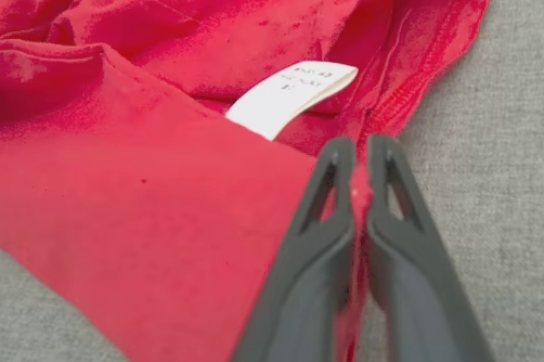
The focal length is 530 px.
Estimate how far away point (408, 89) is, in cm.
18.1
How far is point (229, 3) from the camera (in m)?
0.241
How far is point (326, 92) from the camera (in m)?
0.158
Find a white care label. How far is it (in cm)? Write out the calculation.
Position in the image: (290, 97)
Edges: (245, 126), (334, 62)
Apparent span = √((334 - 245)² + (126 - 62)²) = 110 px
True span ≈ 3.4 cm
Depth = focal length · true span / apparent span = 530 · 3.4 / 110 = 16.4 cm
